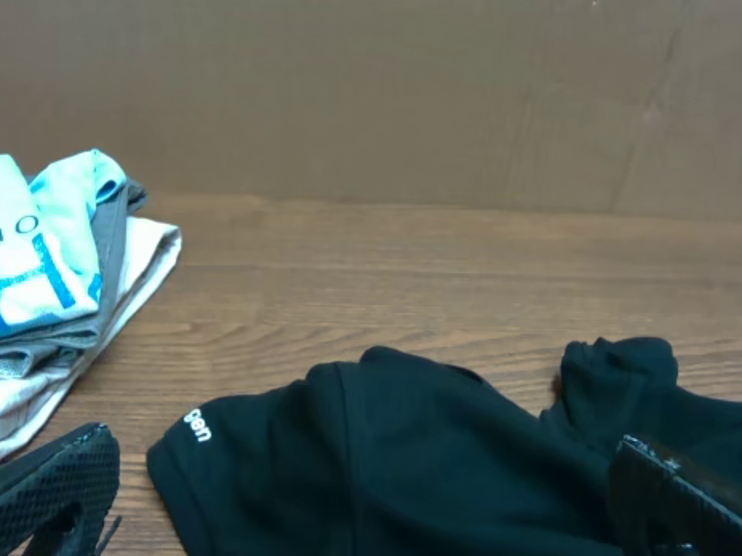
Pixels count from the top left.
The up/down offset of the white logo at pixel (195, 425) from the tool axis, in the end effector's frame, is 12.4 cm down.
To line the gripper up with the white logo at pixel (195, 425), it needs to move 9.1 cm to the left.
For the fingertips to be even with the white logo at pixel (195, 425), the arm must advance 14.0 cm.
